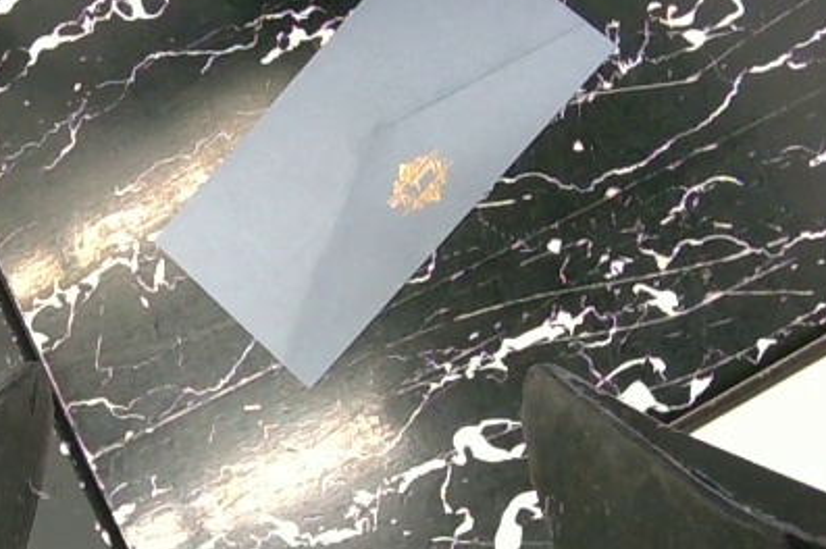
The small gold emblem lies roughly 26.1 centimetres from the fingertips.
With respect to the fingers, the envelope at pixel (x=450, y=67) is located on the right.
